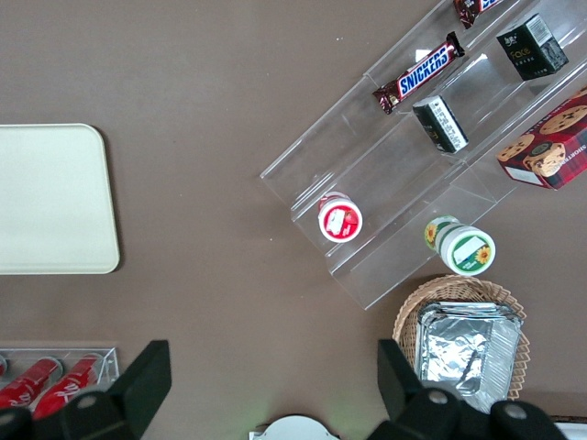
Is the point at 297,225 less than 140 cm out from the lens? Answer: Yes
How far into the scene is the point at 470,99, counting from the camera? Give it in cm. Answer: About 56.8 cm
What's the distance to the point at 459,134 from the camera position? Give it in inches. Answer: About 17.2 in
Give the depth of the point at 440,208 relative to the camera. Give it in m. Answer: About 0.574 m
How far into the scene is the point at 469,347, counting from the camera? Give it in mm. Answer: About 597 mm
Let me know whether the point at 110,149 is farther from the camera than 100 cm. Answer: No
